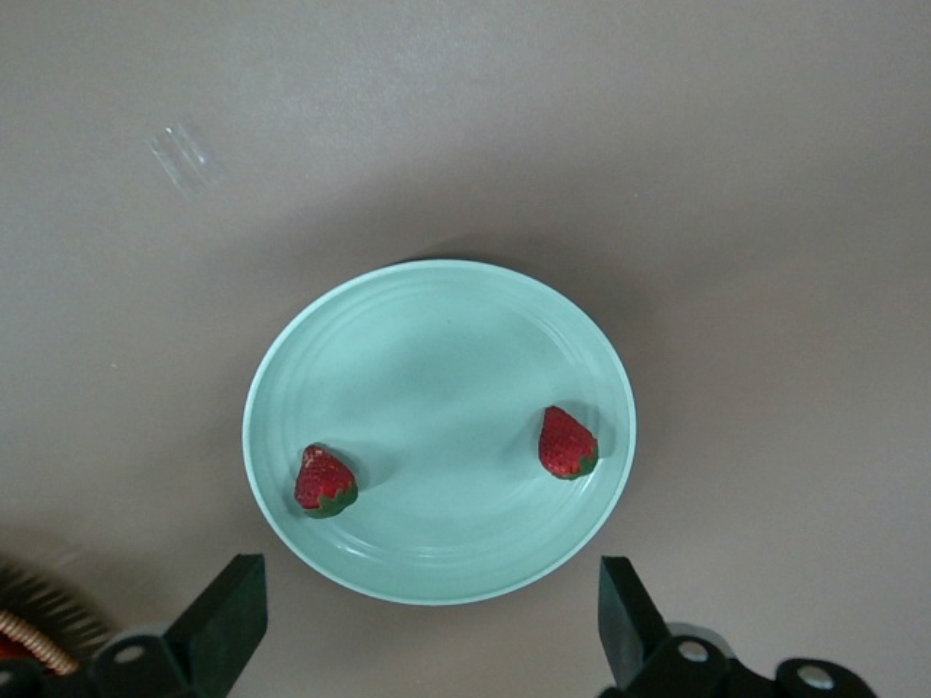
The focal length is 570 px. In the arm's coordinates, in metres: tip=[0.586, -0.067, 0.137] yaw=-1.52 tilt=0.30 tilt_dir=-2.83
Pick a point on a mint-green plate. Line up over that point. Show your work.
Mint-green plate: at (438, 351)
Where the gripper would land: (427, 375)
Offset right in the image ≈ 0.007 m
Offset up in the image ≈ 0.014 m
Image right, in the arm's axes = (cos(yaw), sin(yaw)) = (cos(-1.52), sin(-1.52)) = (0.051, -0.999)
Image up, in the arm's axes = (-sin(yaw), cos(yaw)) = (0.999, 0.051)
Move = offset right × image right + offset up × image up = 0.007 × (0.051, -0.999) + 0.014 × (0.999, 0.051) = (0.014, -0.006) m
Target = tip + move = (0.586, -0.067) + (0.014, -0.006) = (0.600, -0.073) m
Length of the move = √(0.014² + (-0.006)²) = 0.015 m
Already lined up (within 0.02 m)? 0.015 < 0.02, so yes
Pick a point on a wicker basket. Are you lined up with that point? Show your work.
Wicker basket: at (31, 639)
Where the gripper would land: (427, 375)
Offset right in the image ≈ -0.212 m
Offset up in the image ≈ -0.123 m
Image right, in the arm's axes = (cos(yaw), sin(yaw)) = (cos(-1.52), sin(-1.52)) = (0.051, -0.999)
Image up, in the arm's axes = (-sin(yaw), cos(yaw)) = (0.999, 0.051)
Move = offset right × image right + offset up × image up = -0.212 × (0.051, -0.999) + (-0.123) × (0.999, 0.051) = (-0.134, 0.206) m
Target = tip + move = (0.586, -0.067) + (-0.134, 0.206) = (0.452, 0.139) m
Length of the move = √((-0.134)² + 0.206²) = 0.246 m
Lined up (within 0.02 m)? 0.246 ≥ 0.02, so no
